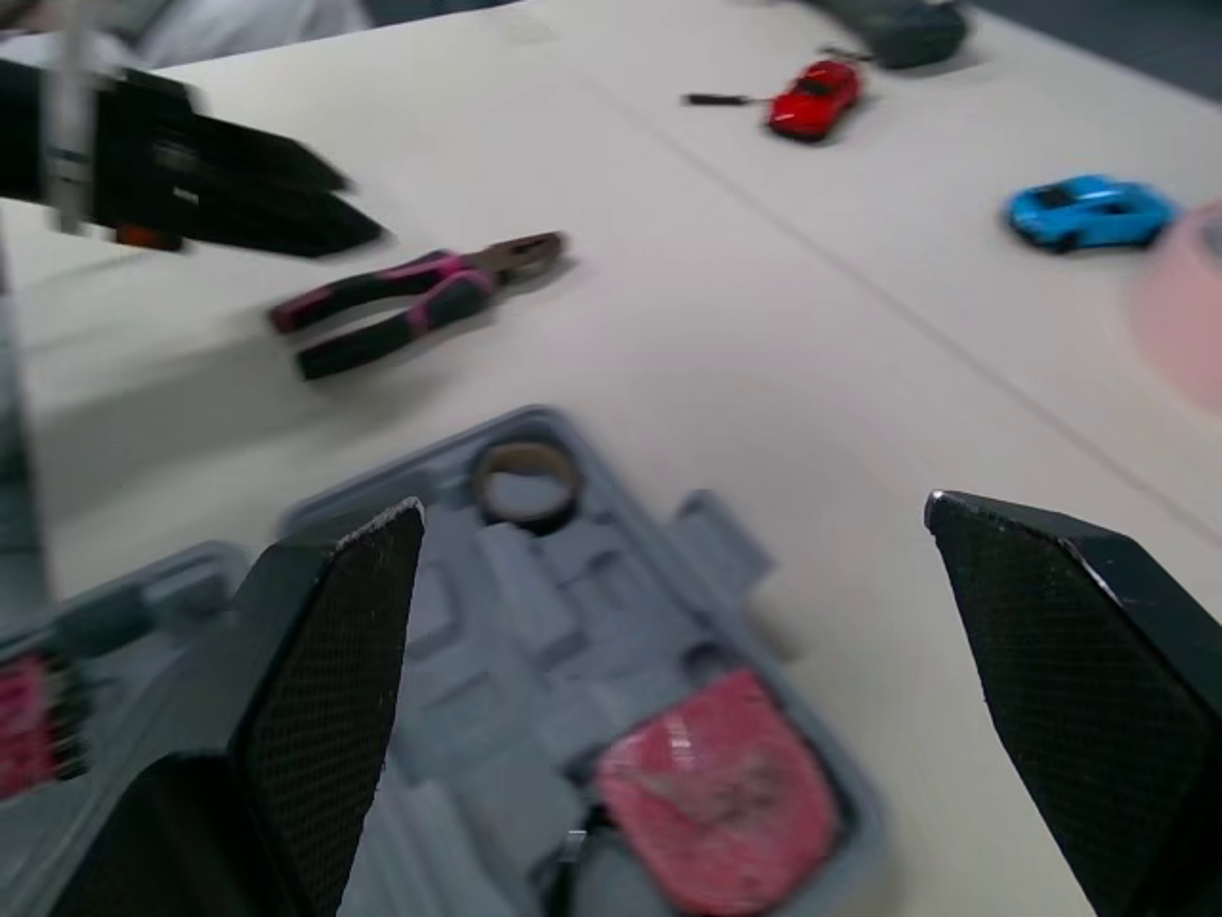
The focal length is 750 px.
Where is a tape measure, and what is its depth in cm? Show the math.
Location: (716, 803)
Endpoints: (642, 860), (808, 746)
Size in pixels = √((808 - 642)² + (860 - 746)²) = 201 px
Real size ≈ 5.7 cm
Depth = focal length · real size / size in pixels = 750 · 5.7 / 201 = 21.3 cm
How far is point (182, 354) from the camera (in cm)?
36.0
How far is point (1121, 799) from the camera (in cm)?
6.6
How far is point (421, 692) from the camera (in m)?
0.242
